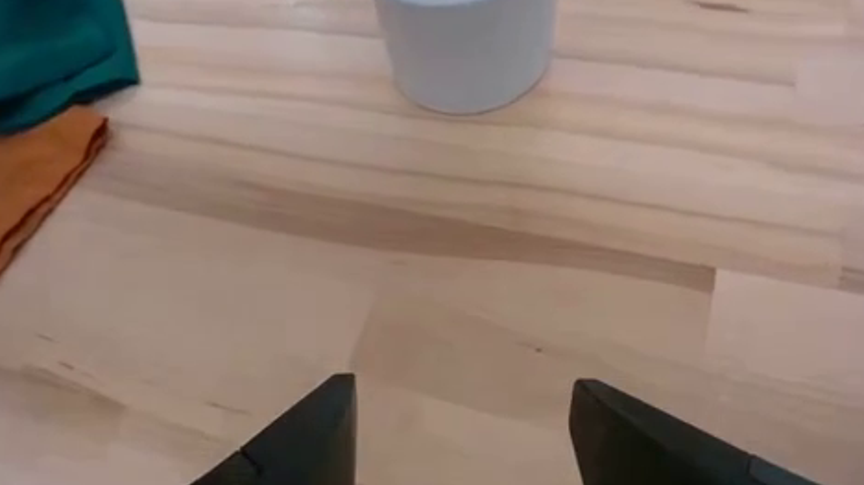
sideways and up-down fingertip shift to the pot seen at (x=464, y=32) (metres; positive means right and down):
(0.020, -0.077)
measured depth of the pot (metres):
0.285
